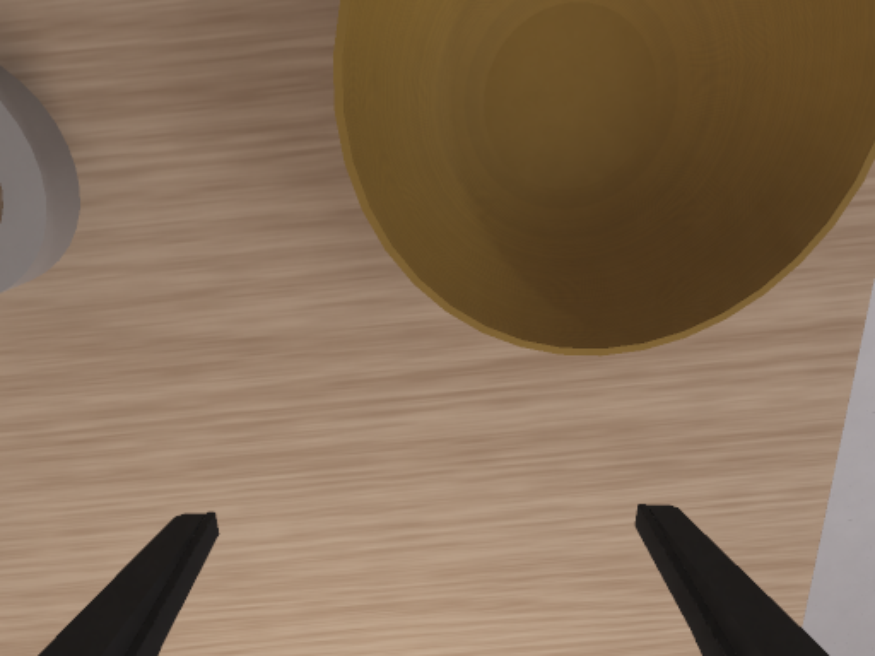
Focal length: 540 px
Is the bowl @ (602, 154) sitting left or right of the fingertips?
right
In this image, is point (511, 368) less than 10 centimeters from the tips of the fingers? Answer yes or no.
no
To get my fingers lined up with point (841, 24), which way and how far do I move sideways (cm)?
right: 14.5 centimeters
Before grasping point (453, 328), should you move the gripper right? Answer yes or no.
yes
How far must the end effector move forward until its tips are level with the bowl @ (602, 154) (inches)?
6.7 inches
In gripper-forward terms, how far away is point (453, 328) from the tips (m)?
0.177 meters
